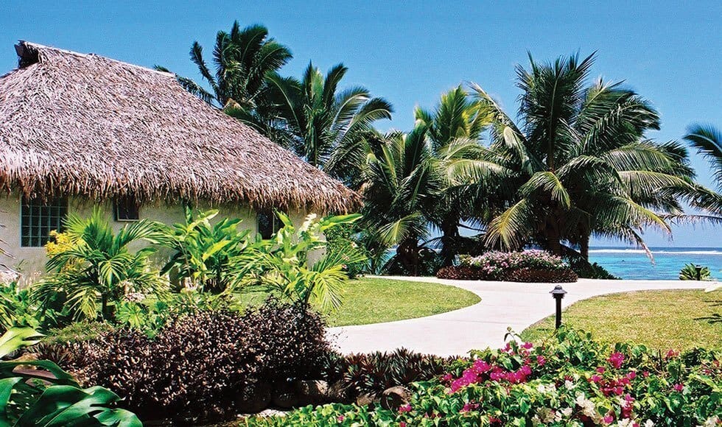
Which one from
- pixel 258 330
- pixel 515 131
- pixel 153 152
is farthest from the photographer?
pixel 515 131

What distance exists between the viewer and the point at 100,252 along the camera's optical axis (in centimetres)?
779

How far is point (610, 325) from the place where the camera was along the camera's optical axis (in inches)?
350

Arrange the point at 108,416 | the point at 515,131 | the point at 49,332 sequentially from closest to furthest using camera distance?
the point at 108,416
the point at 49,332
the point at 515,131

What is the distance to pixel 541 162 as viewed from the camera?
20.6 metres

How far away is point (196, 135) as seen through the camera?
1555 cm

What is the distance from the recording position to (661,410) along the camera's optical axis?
3117 millimetres

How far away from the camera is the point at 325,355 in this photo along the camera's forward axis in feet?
18.7

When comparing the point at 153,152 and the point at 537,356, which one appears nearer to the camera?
the point at 537,356

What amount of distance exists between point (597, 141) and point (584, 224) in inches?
104

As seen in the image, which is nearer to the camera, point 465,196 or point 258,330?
point 258,330

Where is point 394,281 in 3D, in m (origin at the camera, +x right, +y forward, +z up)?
(0.87, 16.31, -1.77)

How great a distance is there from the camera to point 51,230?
1298cm

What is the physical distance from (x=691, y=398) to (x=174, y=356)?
141 inches

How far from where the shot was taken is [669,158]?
65.5 feet

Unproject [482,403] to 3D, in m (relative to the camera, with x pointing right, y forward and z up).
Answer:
(0.62, 3.18, -0.96)

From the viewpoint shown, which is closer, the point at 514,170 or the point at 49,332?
the point at 49,332

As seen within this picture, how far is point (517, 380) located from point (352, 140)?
2166 centimetres

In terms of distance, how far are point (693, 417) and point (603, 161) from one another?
16596 mm

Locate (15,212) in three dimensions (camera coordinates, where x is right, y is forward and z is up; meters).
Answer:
(-6.84, 12.45, 0.02)

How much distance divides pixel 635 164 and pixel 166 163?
1385 centimetres

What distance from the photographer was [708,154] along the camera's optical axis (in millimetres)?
11336

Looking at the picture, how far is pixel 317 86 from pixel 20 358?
20351 mm
